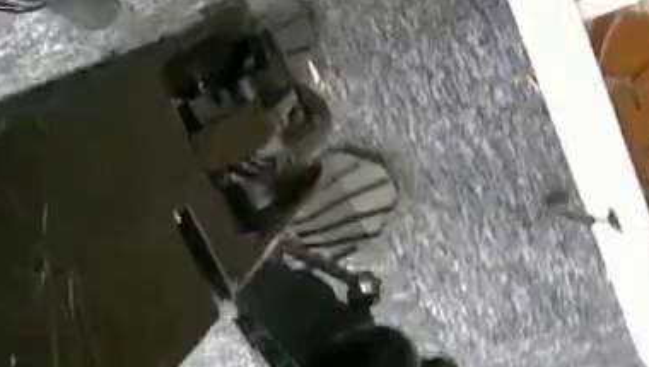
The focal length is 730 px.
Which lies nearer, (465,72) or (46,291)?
(46,291)

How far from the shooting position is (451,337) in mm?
796

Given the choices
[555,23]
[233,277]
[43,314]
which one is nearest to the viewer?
[43,314]

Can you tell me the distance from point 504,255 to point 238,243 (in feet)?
1.788

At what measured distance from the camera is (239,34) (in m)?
0.293

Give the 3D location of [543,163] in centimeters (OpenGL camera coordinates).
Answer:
(20.0, 2.0, -72.4)

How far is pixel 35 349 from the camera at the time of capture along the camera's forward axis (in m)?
0.183

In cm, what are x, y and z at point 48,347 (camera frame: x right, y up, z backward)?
(-7.3, -4.4, -18.6)

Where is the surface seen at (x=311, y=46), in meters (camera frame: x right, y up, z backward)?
(-0.015, 0.128, -0.690)

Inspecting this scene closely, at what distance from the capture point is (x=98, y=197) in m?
0.210

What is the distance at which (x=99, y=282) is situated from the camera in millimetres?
204

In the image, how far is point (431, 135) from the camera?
719 millimetres

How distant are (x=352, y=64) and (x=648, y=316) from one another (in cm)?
34.1

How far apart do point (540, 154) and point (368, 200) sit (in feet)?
0.538

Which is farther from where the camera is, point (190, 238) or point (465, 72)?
point (465, 72)

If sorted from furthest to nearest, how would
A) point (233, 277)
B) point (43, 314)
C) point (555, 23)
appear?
point (555, 23)
point (233, 277)
point (43, 314)

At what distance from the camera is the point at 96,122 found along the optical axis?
21.5 cm

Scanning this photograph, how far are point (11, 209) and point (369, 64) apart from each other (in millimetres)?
541

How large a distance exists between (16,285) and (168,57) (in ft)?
0.327

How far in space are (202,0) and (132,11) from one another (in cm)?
7.2

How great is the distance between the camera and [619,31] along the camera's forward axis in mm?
657

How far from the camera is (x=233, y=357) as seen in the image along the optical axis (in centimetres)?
80.6

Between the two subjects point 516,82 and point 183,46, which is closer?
point 183,46
